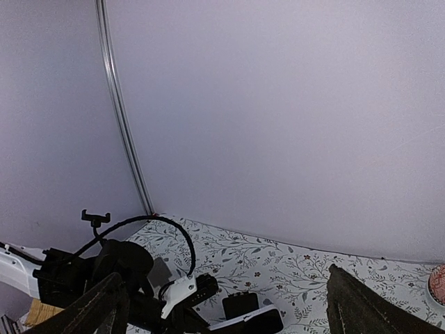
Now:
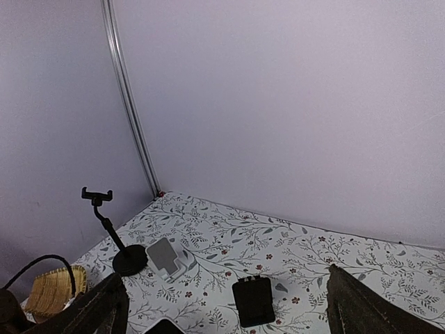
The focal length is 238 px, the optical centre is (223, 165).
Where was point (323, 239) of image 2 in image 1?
[308, 257]
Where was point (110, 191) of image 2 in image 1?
[108, 214]
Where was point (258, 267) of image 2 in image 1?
[247, 284]
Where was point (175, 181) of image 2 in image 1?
[168, 203]
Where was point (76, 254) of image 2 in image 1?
hidden
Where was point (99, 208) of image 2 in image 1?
[97, 229]
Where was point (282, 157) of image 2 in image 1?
[268, 182]
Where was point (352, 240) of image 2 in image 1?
[335, 257]
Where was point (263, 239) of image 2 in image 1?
[252, 258]
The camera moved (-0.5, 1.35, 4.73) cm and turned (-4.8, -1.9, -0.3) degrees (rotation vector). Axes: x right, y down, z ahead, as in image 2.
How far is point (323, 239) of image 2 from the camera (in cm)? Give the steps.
Match in image 1: (308, 257)
Lens distortion: too large to triangulate
Depth by eye ≈ 55.5 cm
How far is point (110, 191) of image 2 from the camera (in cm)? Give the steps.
Match in image 1: (108, 214)
Lens distortion: too large to triangulate
Depth by eye ≈ 53.9 cm
